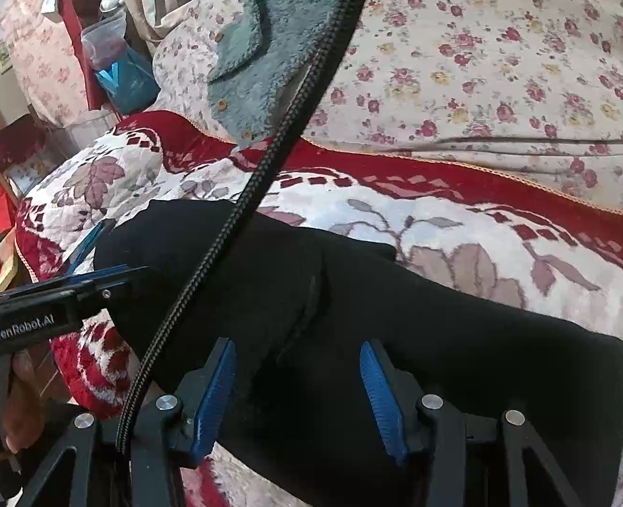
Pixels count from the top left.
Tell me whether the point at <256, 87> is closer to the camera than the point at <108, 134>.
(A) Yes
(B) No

(A)

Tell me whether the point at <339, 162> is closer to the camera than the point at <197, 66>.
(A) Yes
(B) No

(A)

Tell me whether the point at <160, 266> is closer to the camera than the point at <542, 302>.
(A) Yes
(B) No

(B)

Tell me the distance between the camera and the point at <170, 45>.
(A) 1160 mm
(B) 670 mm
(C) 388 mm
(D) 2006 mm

(B)

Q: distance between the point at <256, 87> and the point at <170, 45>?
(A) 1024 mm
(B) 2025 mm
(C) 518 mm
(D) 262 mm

(C)

